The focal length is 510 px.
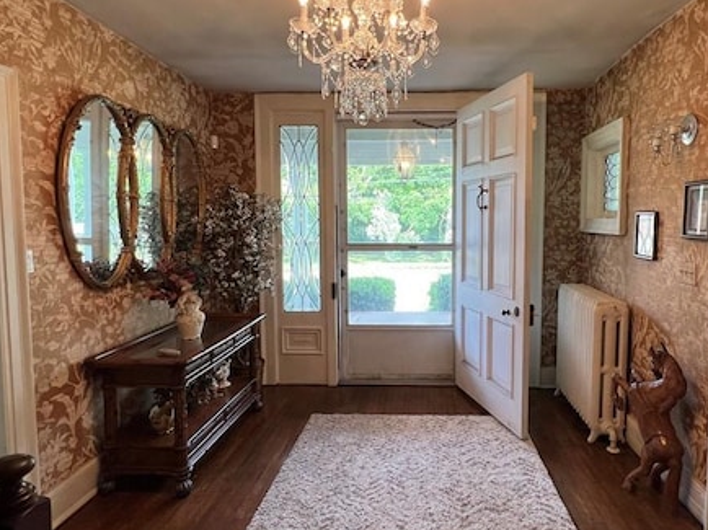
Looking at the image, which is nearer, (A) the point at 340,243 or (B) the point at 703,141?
(B) the point at 703,141

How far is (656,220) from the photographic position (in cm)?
273

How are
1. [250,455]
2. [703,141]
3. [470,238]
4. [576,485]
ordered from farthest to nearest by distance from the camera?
[470,238]
[250,455]
[576,485]
[703,141]

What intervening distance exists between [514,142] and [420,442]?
2038 mm

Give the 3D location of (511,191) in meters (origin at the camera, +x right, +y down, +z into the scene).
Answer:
(1.05, -0.49, 3.25)

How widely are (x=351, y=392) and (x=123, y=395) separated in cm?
177

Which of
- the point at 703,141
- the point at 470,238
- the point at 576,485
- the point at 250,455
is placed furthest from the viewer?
the point at 470,238

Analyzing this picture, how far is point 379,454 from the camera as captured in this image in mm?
3147

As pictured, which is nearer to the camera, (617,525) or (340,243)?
(617,525)

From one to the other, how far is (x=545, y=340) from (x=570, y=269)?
2.09 ft

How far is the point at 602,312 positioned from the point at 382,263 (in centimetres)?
191

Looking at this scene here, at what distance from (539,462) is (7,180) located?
10.0ft

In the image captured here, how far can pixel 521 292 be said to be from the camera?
10.4 feet

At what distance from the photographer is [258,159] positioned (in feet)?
14.2

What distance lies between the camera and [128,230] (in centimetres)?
316

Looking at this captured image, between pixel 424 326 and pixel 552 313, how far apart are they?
1097 millimetres

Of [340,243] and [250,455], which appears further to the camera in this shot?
[340,243]

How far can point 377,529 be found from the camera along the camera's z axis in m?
2.40

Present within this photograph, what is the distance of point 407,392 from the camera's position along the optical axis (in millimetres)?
4269

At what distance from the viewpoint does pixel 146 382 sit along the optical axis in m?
2.83

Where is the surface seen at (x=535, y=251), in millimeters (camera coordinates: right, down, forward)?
(1546, -112, 4128)

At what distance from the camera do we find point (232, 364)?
406 centimetres

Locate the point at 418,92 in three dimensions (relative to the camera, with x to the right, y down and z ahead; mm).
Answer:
(544, -1421, 4104)
